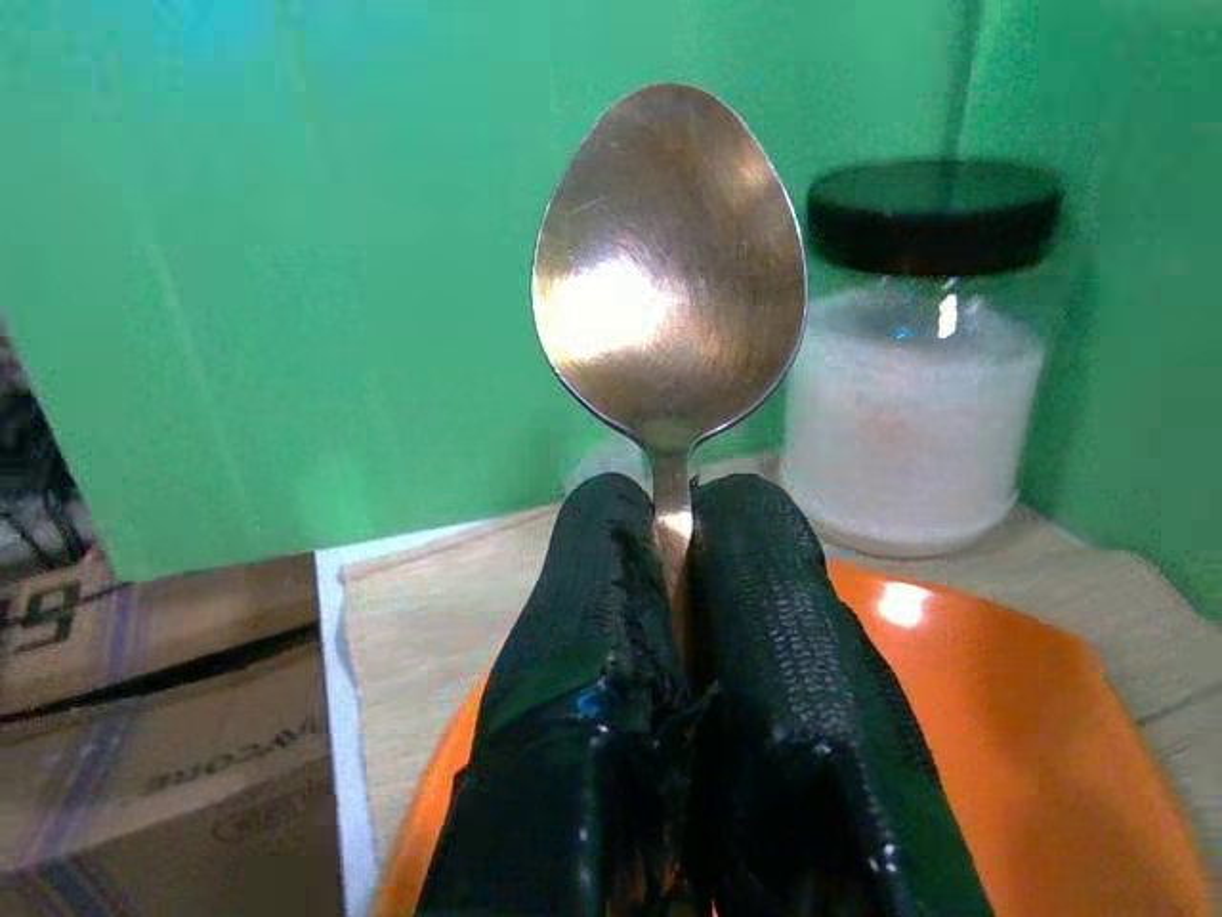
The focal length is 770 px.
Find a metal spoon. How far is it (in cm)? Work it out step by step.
Position in the image: (667, 266)
Edge pixels: (582, 404), (806, 302)
Size in the image = √((806 − 582)² + (404 − 302)²) = 246 px
Physical size ≈ 3.7 cm
Depth = focal length × physical size ÷ size in the image = 770 × 3.7 ÷ 246 = 11.6 cm
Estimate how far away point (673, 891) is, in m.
0.06
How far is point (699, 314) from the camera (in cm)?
11.6
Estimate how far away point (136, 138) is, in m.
0.31
